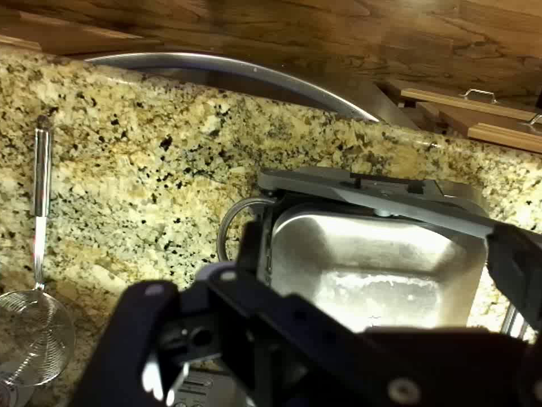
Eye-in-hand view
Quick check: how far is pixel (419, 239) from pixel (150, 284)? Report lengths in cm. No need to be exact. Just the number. 34
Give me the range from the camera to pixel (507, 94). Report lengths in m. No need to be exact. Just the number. 1.32
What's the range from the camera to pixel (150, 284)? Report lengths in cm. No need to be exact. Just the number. 11
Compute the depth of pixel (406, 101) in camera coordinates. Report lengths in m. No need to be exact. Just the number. 0.99
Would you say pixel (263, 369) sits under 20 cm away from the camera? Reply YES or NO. YES
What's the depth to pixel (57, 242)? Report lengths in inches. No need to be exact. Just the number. 24
